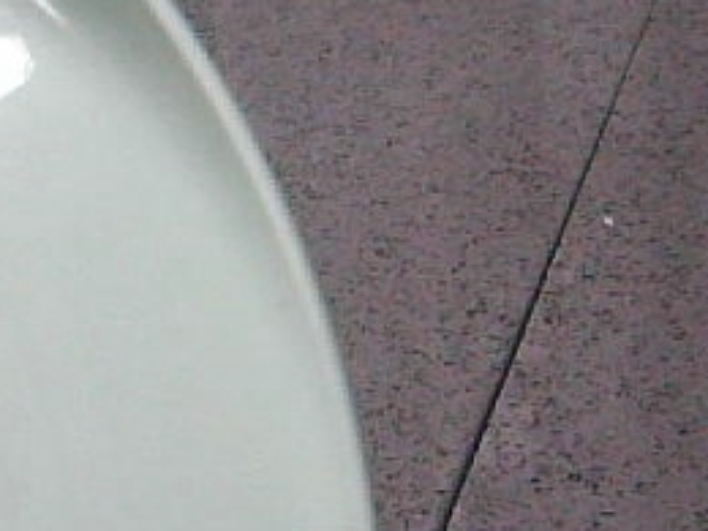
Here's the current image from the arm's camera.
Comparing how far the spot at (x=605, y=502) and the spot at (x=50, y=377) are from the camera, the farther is the spot at (x=605, y=502).
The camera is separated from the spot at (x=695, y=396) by 0.384 m.
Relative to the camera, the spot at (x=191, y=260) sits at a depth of 0.142 m.
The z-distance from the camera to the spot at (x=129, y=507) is 0.142 m.
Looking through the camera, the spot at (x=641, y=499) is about 0.355 m away.
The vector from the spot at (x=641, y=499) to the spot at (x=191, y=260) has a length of 0.241 m.
